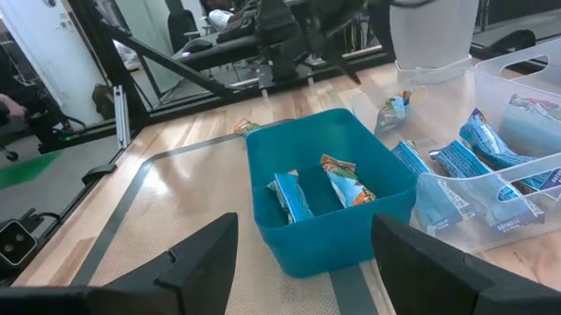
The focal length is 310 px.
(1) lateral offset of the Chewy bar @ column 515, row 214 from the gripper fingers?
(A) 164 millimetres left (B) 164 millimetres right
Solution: (B) 164 millimetres right
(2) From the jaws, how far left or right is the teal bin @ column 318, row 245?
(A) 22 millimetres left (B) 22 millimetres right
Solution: (B) 22 millimetres right
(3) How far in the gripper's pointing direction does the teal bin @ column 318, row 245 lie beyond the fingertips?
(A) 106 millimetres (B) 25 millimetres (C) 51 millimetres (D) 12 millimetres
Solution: (A) 106 millimetres
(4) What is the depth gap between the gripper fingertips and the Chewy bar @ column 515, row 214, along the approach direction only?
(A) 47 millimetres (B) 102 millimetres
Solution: (B) 102 millimetres
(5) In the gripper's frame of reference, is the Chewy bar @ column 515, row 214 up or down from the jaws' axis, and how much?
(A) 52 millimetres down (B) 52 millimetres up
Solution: (A) 52 millimetres down
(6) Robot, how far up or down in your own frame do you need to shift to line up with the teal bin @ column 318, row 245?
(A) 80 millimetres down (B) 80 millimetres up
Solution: (A) 80 millimetres down
